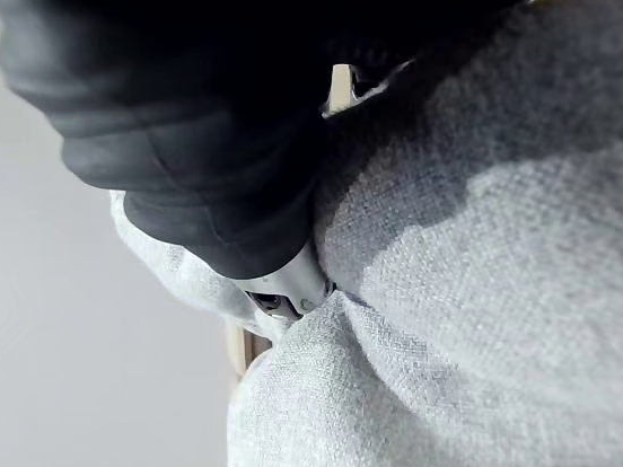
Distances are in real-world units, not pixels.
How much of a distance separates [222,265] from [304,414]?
0.128ft

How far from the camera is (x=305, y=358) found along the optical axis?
84 mm

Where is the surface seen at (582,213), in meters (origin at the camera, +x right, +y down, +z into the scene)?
(0.044, -0.003, 0.055)

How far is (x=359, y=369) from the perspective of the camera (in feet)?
0.256

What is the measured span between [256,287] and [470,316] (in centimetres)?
5.0

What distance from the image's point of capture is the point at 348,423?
72 millimetres

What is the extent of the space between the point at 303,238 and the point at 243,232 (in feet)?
0.046

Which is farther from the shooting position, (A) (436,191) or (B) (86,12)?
(A) (436,191)

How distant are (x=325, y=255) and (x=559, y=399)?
0.173 ft

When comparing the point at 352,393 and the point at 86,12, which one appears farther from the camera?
the point at 352,393

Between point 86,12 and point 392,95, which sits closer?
point 86,12

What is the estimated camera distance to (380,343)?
7.6 centimetres

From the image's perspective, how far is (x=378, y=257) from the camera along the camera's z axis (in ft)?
0.230

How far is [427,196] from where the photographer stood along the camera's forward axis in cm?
6.6

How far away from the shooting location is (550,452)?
6.1cm

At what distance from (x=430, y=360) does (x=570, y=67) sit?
0.059m

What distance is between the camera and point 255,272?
7.9 cm

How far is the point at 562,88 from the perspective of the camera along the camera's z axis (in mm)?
54

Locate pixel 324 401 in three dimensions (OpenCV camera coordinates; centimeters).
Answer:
(0.3, 3.8, 7.6)

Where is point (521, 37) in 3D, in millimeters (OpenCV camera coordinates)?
(34, -32, 55)

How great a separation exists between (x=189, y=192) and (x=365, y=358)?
54mm
